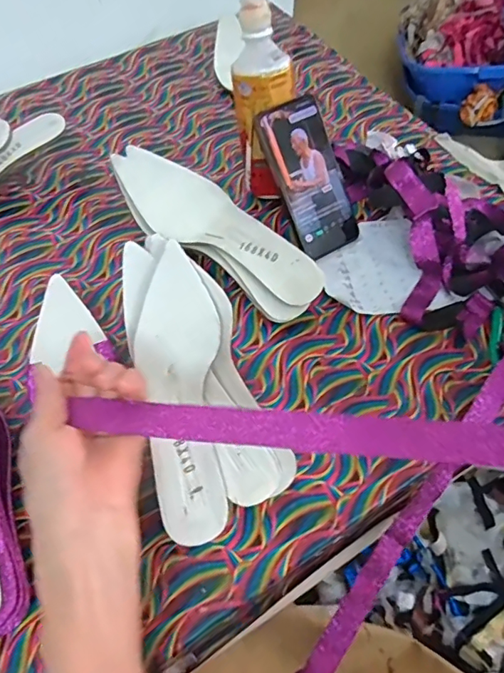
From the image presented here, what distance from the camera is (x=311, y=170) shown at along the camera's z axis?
53.9 cm

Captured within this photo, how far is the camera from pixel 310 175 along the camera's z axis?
53.9 centimetres

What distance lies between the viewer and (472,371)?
19.13 inches

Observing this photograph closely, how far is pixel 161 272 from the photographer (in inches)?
18.26

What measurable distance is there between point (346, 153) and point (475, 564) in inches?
34.45

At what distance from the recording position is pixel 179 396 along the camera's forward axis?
44.2 cm

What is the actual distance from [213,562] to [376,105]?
0.651 metres

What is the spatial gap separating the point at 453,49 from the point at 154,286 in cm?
167.1

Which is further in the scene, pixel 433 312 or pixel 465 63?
pixel 465 63

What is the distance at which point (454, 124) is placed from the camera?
66.70 inches

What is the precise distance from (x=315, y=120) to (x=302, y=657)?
0.545 metres

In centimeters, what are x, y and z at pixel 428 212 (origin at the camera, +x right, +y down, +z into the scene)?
(18.4, -13.0, 51.4)

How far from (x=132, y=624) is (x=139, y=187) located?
0.417m

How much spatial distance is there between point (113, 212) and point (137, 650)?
1.564ft

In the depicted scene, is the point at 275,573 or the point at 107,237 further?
the point at 107,237

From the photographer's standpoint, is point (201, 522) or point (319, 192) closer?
point (201, 522)

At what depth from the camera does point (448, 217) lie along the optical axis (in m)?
0.513

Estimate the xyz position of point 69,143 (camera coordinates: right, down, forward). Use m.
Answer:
(-0.254, -0.267, 0.683)

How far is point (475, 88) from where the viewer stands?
1599 mm

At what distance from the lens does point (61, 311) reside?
46.1 cm

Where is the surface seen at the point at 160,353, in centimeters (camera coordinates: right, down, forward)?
(-8.5, 1.6, 45.8)

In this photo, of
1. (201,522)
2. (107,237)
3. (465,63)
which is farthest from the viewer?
(465,63)

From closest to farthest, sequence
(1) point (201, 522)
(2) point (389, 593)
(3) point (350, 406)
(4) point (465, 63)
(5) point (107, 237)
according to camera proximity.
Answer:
(1) point (201, 522), (3) point (350, 406), (5) point (107, 237), (2) point (389, 593), (4) point (465, 63)
